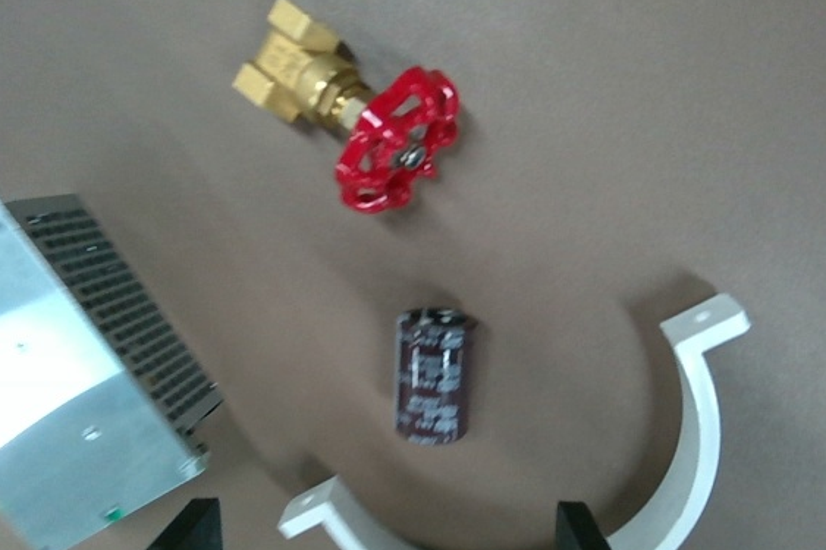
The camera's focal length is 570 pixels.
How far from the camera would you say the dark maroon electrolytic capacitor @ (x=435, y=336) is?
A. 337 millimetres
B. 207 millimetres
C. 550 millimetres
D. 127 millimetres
B
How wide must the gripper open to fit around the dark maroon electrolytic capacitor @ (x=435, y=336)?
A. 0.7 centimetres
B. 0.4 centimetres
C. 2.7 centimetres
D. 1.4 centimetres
C
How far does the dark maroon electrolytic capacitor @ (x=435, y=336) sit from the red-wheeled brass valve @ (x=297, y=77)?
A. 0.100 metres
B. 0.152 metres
A
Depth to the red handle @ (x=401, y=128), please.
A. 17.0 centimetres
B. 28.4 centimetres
A
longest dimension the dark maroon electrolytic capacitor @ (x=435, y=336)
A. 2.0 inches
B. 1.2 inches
A
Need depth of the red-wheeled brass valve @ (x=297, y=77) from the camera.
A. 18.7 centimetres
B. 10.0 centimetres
A
